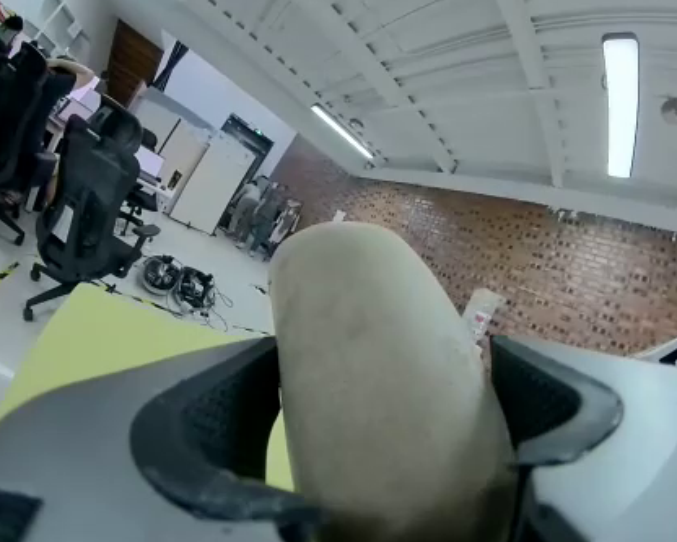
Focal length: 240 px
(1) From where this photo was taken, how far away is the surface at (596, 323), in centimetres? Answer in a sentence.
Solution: Seen from the camera, the surface at (596, 323) lies at a depth of 140 centimeters.
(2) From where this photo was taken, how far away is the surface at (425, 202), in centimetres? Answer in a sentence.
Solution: The distance from the camera to the surface at (425, 202) is 319 centimeters.
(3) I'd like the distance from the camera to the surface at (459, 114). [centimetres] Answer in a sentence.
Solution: The distance between the lens and the surface at (459, 114) is 204 centimeters.
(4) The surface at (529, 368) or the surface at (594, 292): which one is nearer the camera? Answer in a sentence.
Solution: Of the surface at (529, 368) and the surface at (594, 292), nearest the camera position is the surface at (529, 368).
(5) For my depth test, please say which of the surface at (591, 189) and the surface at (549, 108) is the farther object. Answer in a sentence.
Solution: When the surface at (591, 189) and the surface at (549, 108) are compared by camera distance, the farther is the surface at (591, 189).
